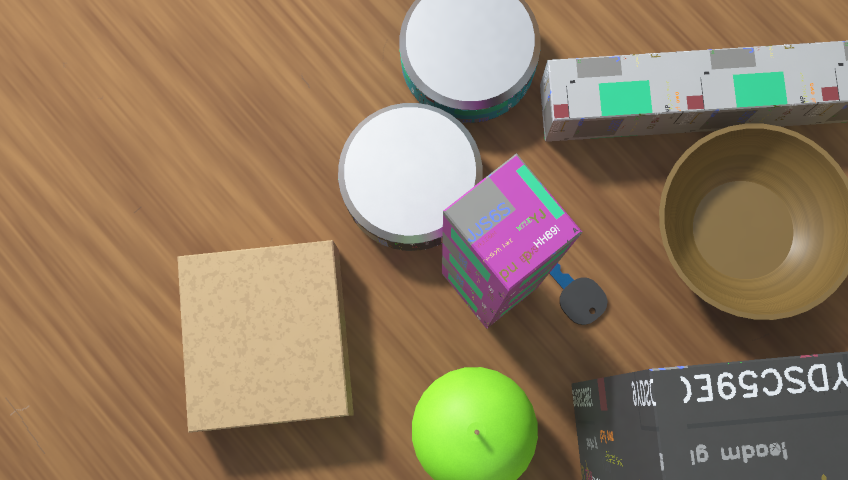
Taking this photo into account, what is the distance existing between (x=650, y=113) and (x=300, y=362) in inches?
9.67

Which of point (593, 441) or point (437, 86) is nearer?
point (593, 441)

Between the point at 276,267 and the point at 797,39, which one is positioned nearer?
the point at 276,267

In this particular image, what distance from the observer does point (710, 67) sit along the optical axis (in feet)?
1.833

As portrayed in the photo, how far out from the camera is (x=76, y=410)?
57.6cm

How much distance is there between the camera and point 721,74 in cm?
55.8

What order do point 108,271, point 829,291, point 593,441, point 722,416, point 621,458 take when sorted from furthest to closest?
1. point 108,271
2. point 829,291
3. point 593,441
4. point 621,458
5. point 722,416

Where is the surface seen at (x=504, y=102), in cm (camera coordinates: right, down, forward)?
(4.8, -8.2, 57.4)

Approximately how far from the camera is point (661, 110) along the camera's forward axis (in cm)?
55.5

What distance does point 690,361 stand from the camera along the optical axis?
0.575 m

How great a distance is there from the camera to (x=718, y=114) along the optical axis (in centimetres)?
56.3

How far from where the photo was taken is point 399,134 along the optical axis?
0.565 meters

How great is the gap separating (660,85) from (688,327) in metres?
0.145

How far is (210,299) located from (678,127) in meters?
0.297

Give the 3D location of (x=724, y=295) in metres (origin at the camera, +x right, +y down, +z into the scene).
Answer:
(0.176, 0.033, 0.565)

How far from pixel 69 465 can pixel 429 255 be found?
0.247 meters

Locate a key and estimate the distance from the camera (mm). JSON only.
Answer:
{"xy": [579, 297], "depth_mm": 579}

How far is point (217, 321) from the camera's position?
0.548m

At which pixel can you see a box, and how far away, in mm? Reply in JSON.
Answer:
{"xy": [503, 240], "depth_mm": 395}
